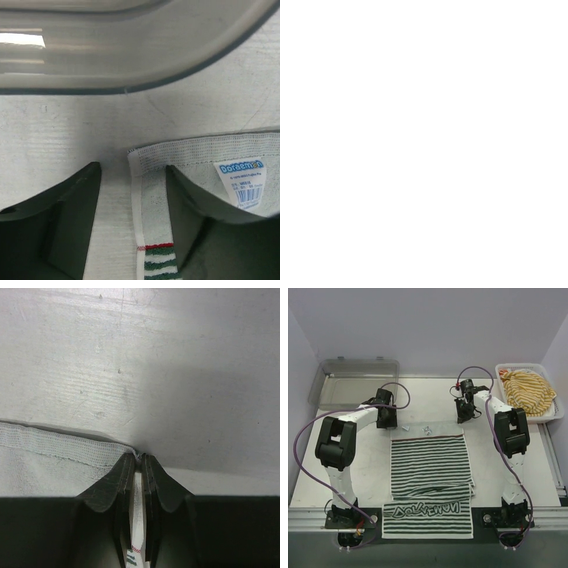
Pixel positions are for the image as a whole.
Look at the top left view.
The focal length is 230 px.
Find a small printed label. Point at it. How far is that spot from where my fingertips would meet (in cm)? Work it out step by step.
Where the fingertips would meet: pixel (132, 168), depth: about 14.9 cm
Small printed label: pixel (240, 184), depth: about 16.3 cm
Ahead = object depth - fingertip depth = 16.3 - 14.9 = 1.4 cm
Right of the fingertips: about 7.7 cm
Down from the fingertips: about 1.2 cm
Straight-line distance = sqrt(ahead^2 + right^2 + down^2) = sqrt(1.4^2 + 7.7^2 + 1.2^2) = 7.9 cm
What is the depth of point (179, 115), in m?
0.143
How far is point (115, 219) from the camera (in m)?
0.171
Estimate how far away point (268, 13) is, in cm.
12.5
